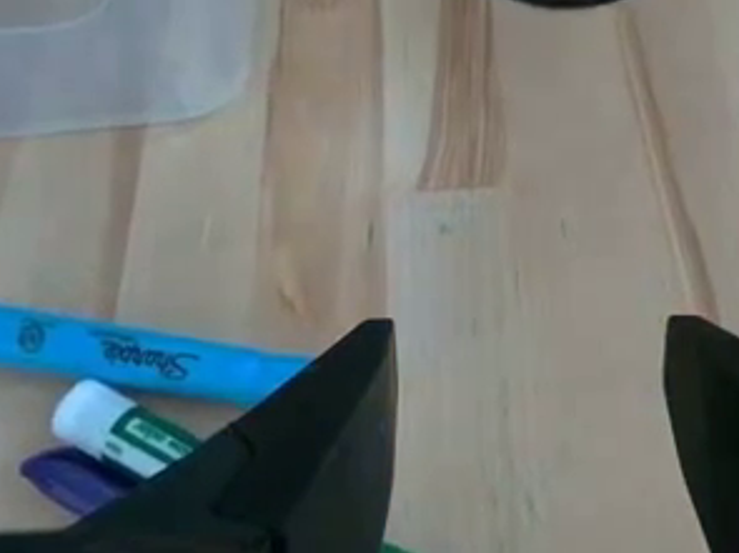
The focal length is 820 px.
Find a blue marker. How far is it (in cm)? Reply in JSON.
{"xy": [6, 336], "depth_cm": 23.8}
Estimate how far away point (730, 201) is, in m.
0.277
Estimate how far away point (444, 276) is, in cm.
26.4
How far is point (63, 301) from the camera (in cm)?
26.1
